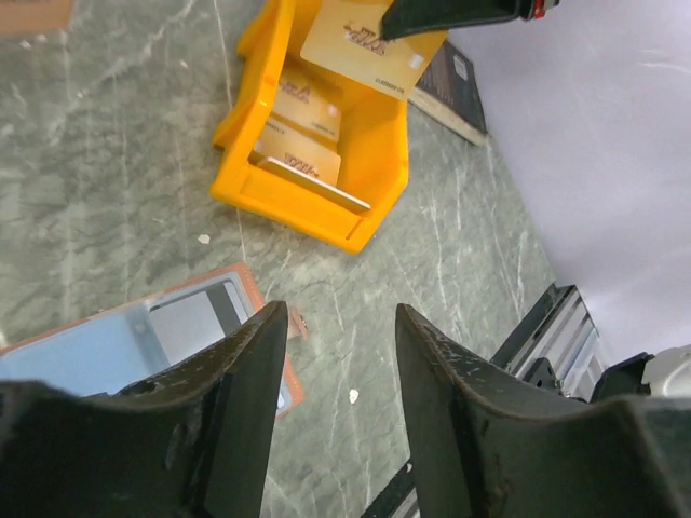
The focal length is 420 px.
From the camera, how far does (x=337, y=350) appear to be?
324 millimetres

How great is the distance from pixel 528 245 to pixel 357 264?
1.090 ft

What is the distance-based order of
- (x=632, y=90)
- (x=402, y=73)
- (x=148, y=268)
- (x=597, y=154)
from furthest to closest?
(x=597, y=154) → (x=632, y=90) → (x=402, y=73) → (x=148, y=268)

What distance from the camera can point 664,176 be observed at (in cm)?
53.1

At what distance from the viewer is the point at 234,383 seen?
0.286ft

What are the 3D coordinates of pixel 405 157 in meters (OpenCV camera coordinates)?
(0.045, -0.076, 0.309)

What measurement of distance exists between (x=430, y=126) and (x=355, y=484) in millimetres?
384

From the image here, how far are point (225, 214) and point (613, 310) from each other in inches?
23.98

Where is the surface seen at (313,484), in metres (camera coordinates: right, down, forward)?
(-0.021, 0.150, 0.282)

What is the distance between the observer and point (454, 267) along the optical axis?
0.453m

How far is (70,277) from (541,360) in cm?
49.2

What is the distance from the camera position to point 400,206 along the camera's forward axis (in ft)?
1.377

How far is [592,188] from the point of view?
23.17 inches

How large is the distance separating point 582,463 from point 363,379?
302 millimetres

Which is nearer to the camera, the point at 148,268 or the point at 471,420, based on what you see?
the point at 471,420

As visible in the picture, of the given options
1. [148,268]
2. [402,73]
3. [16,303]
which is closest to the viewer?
[16,303]

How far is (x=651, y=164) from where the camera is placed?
53.4cm

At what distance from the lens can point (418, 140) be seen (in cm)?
47.3

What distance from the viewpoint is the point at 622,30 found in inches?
19.85

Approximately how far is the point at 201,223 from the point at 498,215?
1.325 ft

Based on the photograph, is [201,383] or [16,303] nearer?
[201,383]

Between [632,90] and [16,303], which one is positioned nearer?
[16,303]

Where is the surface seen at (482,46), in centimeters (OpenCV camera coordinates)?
(20.1, -31.3, 61.2)
